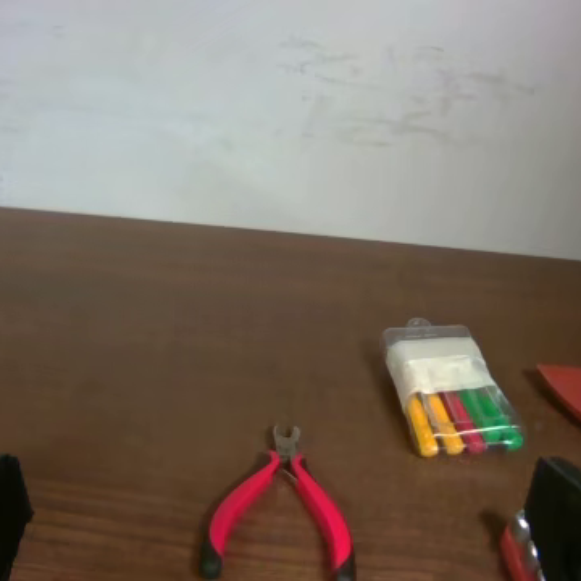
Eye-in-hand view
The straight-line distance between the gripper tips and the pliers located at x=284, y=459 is 22.6 cm.
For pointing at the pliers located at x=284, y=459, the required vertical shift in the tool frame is down.
